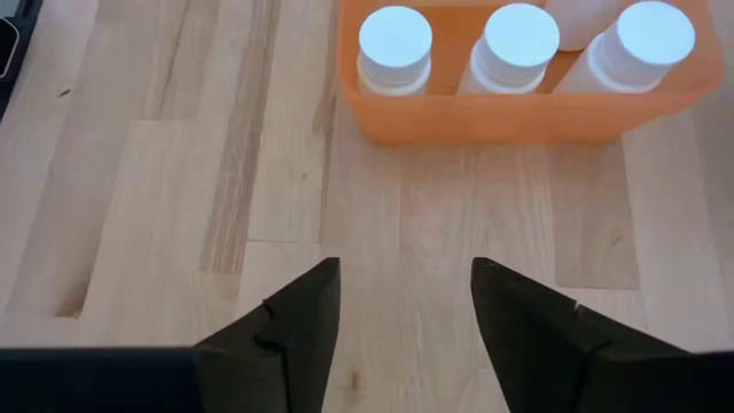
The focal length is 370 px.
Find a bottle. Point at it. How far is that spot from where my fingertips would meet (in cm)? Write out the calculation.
Where the fingertips would meet: at (404, 271), depth ≈ 10.9 cm
Bottle: at (516, 47), depth ≈ 17.7 cm
Forward = object depth − fingertip depth = 17.7 − 10.9 = 6.8 cm
Right of the fingertips ≈ 6.1 cm
Down from the fingertips ≈ -9.6 cm
Distance = √(forward² + right² + down²) = √(6.8² + 6.1² + (-9.6)²) = 13.3 cm
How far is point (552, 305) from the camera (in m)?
0.07
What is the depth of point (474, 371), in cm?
20.9
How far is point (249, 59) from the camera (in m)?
0.27
